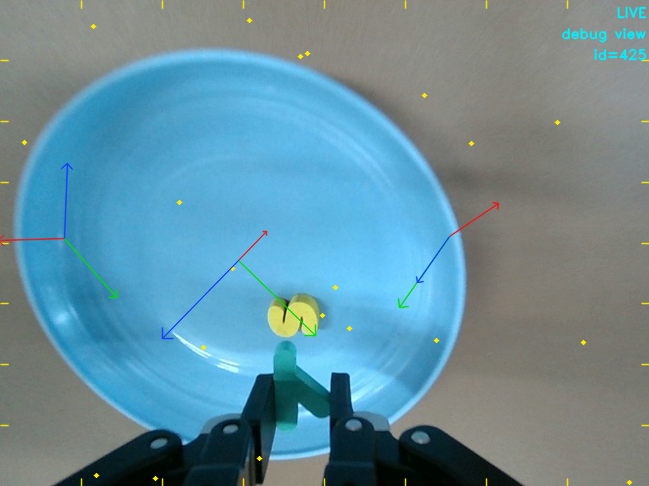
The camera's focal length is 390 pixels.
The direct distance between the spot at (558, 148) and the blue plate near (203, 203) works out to 6.1 inches.
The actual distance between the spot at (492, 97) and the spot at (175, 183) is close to 5.4 inches.
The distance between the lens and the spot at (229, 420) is 4.7 inches.
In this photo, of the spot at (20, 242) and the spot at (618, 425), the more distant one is the spot at (618, 425).
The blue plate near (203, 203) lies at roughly 7.0 inches from the camera.
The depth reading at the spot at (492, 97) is 6.1 inches.
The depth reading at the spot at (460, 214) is 6.9 inches.
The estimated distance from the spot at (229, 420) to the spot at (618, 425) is 8.4 inches.
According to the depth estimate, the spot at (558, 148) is 6.4 inches from the camera.
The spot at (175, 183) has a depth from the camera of 6.9 inches.
